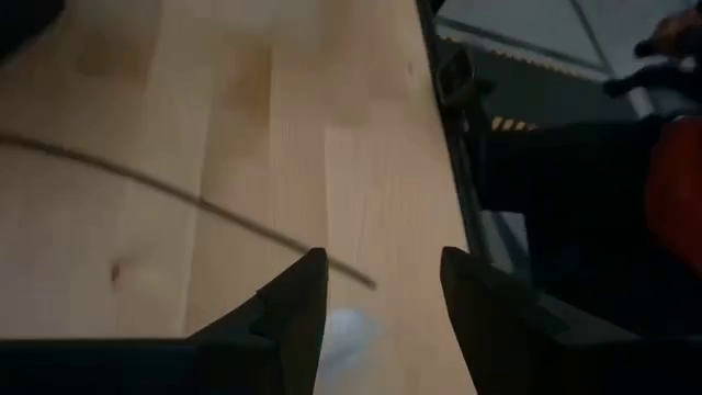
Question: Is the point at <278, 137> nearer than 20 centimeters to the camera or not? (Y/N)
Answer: N.

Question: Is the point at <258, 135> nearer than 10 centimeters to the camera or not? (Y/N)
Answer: N.

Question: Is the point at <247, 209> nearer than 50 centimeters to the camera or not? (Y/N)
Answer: Y.

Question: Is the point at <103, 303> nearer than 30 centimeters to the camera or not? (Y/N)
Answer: Y.

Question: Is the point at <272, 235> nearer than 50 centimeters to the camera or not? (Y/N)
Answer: Y.

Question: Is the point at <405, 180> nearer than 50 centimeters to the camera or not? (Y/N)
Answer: Y.

